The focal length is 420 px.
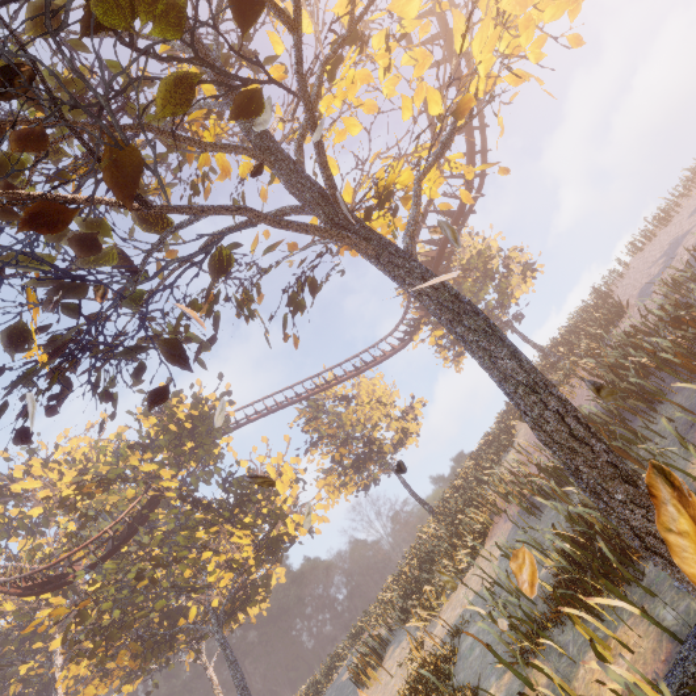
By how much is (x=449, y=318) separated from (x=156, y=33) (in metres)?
3.40

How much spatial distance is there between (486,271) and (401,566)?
2123 centimetres

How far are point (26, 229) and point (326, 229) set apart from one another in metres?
2.64

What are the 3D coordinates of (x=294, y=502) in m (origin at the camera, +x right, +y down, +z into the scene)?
(-3.36, 9.48, 26.12)

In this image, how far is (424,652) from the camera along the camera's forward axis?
1386 cm

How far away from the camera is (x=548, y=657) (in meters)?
7.54

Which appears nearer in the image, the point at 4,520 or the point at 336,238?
the point at 336,238

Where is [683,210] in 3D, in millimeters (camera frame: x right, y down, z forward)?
(21751, -8998, 28144)

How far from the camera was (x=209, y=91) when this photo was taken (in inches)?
345

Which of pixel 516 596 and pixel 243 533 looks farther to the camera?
pixel 243 533

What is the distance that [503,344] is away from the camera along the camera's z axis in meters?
4.25

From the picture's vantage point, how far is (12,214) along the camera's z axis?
297 centimetres

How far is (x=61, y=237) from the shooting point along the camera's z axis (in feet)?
10.5

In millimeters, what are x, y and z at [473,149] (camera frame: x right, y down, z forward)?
(4855, -7806, 16439)

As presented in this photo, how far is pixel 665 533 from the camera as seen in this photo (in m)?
1.16

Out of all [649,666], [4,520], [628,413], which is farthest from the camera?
[4,520]

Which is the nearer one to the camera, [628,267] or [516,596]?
[516,596]

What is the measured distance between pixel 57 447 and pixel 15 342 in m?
41.3

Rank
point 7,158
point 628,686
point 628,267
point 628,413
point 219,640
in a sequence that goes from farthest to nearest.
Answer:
point 628,267 → point 219,640 → point 628,413 → point 628,686 → point 7,158

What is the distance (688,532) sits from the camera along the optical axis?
117cm

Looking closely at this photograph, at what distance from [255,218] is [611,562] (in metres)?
7.55

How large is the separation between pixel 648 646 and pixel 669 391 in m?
7.15

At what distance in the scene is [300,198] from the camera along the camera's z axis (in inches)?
191
